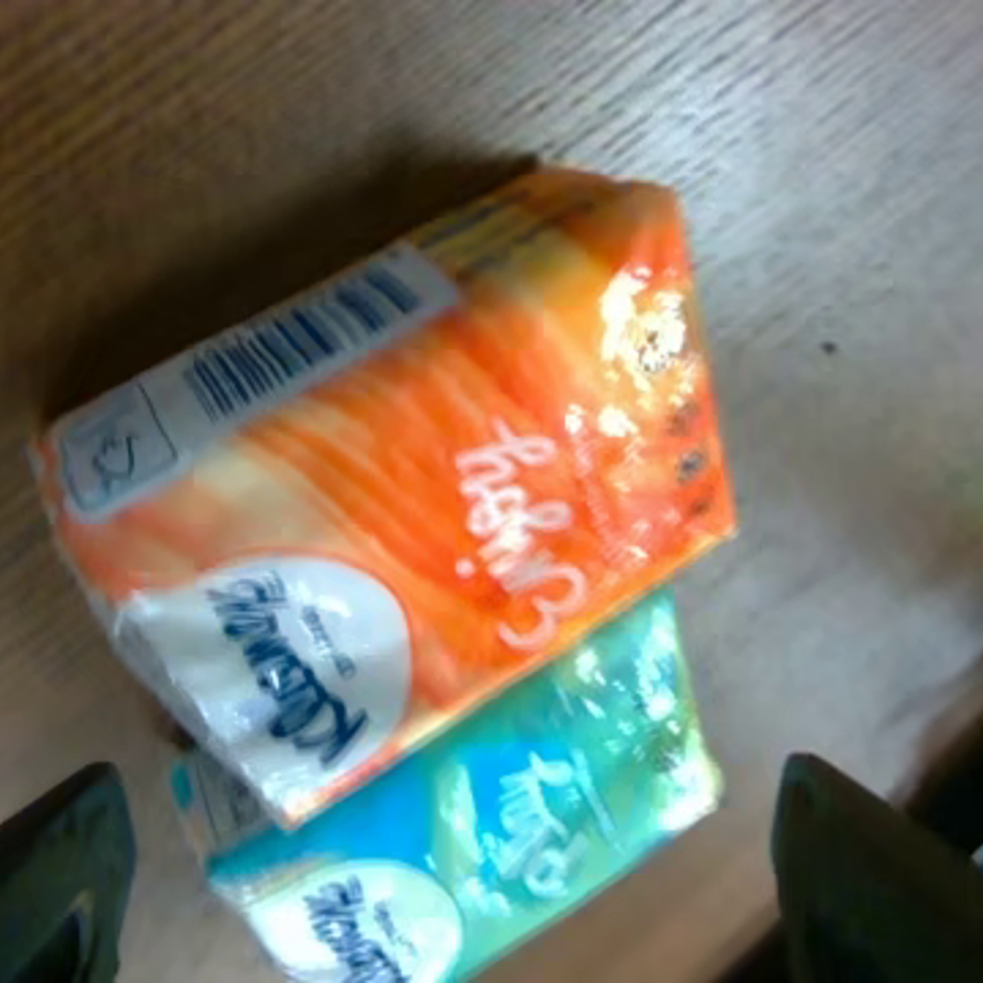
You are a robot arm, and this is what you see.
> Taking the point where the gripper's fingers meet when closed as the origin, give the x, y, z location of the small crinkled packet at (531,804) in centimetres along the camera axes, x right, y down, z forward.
(1.2, 1.2, 3.6)
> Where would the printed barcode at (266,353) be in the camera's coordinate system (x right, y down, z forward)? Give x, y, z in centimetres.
(-2.1, -1.5, 9.6)
